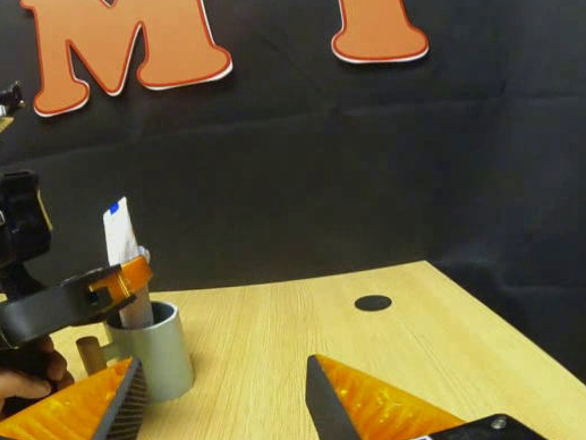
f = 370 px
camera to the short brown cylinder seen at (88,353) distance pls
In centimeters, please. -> Approximately 26.5 cm.
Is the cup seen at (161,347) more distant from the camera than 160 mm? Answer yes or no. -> yes
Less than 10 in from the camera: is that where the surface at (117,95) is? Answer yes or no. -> no
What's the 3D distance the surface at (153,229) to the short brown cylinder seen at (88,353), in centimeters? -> That's roughly 36.0 cm.
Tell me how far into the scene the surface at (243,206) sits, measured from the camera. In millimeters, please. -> Somewhere near 590 mm.
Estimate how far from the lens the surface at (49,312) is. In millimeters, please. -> Roughly 153 mm from the viewpoint.
